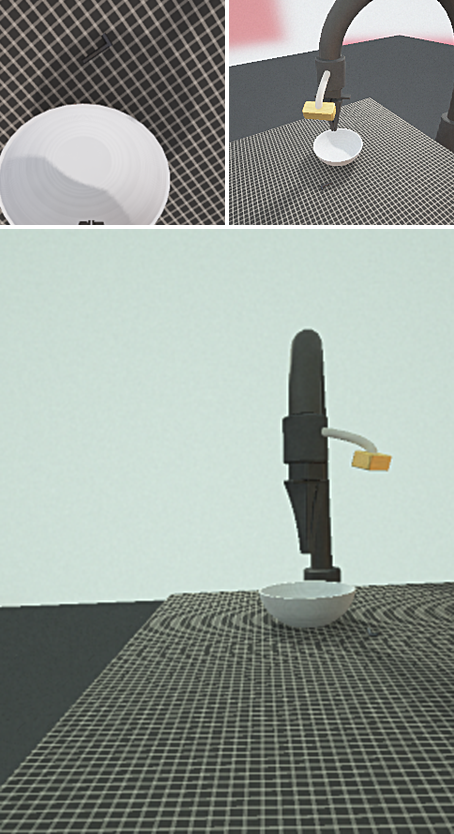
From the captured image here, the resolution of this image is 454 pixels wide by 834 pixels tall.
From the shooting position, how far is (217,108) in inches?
10.19

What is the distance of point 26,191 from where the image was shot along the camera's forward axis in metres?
0.230

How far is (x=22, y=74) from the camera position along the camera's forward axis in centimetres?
22.5

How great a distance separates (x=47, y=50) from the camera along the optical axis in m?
0.222

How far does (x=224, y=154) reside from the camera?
27.4 cm

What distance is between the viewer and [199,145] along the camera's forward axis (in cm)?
26.7

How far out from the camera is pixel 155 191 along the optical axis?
0.750ft

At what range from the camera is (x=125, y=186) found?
0.255m

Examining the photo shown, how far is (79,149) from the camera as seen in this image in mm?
248
